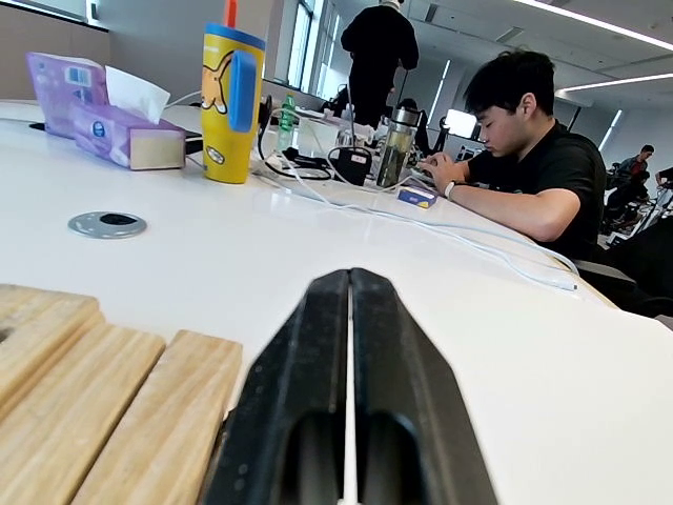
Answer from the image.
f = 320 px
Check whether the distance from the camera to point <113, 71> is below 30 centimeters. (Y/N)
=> N.
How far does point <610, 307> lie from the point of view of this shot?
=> 42.3 centimeters.
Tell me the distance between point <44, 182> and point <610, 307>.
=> 70.1 centimeters.
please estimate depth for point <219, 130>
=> 47.5 centimeters.
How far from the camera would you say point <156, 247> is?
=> 28.0 centimeters.
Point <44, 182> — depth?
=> 34.7 centimeters.
